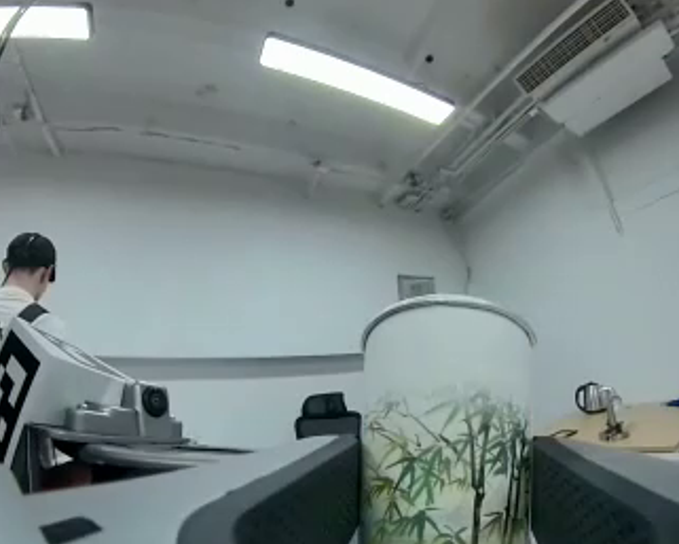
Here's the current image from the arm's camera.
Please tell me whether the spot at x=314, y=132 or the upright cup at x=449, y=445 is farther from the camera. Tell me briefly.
The spot at x=314, y=132, I'd say.

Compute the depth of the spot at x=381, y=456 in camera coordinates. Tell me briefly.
Estimated at 0.08 m.

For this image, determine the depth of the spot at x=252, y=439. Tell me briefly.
Roughly 2.26 m.

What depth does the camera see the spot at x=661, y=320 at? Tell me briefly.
Its depth is about 1.35 m.

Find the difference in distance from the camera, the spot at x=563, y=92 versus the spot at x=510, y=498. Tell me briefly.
Approximately 1.49 m.

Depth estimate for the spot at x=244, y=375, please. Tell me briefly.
Estimated at 2.39 m.

